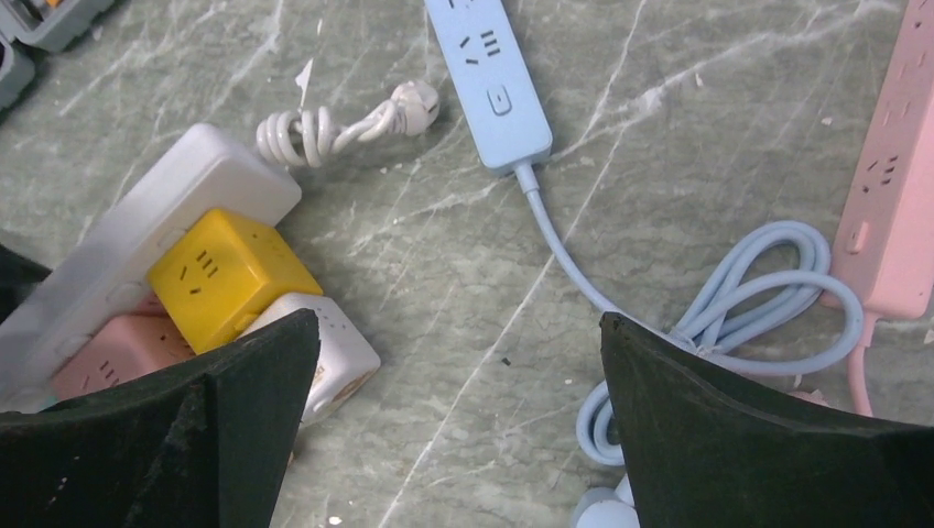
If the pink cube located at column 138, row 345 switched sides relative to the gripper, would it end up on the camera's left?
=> No.
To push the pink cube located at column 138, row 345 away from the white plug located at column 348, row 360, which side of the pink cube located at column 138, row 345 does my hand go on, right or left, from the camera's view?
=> Right.
